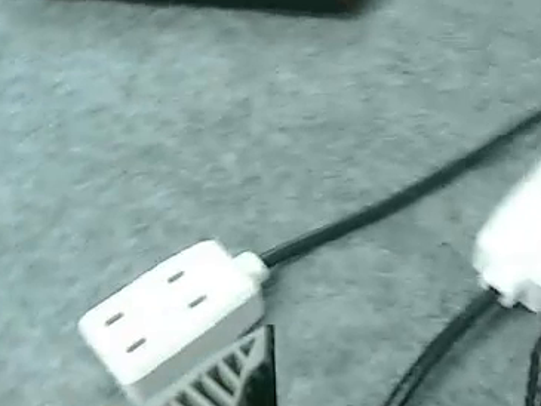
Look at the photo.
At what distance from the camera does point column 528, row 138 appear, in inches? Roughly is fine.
about 9 in

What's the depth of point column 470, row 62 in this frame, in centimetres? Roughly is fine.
about 27 cm

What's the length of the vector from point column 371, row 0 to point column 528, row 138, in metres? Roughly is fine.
about 0.10 m

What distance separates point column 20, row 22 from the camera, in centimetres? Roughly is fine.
about 33 cm

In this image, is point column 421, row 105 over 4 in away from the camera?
yes

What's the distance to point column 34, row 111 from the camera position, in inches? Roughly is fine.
about 12 in

